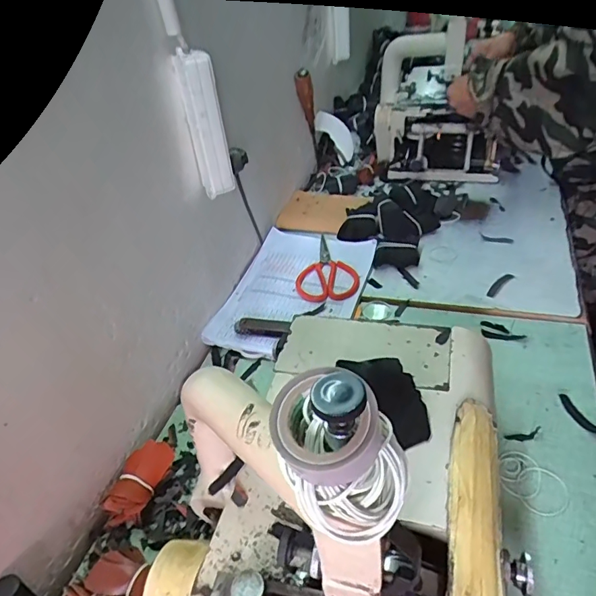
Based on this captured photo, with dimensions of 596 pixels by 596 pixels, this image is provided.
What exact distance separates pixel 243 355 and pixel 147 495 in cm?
24.0

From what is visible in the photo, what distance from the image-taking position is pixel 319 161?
3.648 feet

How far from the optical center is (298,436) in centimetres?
22.1

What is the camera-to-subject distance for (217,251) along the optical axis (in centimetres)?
76.9

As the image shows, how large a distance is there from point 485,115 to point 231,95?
461mm

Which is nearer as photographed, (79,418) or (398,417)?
(398,417)

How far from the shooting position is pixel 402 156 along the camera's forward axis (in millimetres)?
1013

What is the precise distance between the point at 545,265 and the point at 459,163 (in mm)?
419

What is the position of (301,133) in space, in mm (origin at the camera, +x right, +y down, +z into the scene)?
(6, -352, 1008)

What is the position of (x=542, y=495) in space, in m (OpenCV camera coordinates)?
(0.261, 0.211, 0.503)

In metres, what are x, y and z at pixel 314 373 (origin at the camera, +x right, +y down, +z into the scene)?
(0.008, 0.036, 0.222)

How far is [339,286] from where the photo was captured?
790 mm

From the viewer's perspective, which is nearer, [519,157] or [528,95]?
[528,95]

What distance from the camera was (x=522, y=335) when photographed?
669mm

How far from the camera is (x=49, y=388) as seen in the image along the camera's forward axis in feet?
1.495

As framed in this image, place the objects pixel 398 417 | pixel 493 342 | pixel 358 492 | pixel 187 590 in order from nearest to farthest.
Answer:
1. pixel 358 492
2. pixel 187 590
3. pixel 398 417
4. pixel 493 342

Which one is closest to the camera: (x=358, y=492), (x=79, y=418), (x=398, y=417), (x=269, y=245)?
(x=358, y=492)

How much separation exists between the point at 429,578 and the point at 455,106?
0.816m

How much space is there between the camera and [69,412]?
48.3 cm

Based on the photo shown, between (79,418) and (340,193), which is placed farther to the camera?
(340,193)

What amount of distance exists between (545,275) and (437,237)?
0.652ft

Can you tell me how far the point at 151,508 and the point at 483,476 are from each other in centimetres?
36.9

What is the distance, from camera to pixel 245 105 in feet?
2.904
